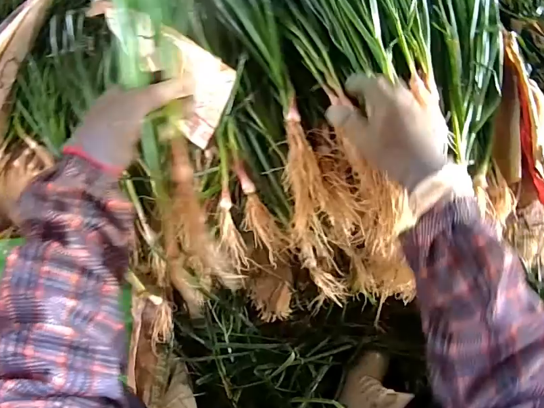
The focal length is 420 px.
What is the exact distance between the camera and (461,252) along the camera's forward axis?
1.030 ft

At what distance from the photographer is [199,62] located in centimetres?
54.6

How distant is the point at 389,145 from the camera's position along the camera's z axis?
34.4cm

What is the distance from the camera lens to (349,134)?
36.8 cm

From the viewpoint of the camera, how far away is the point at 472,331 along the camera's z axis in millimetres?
303

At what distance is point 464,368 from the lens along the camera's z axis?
0.288 meters

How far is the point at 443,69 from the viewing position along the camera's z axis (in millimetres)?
589

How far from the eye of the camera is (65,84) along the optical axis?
0.664 m
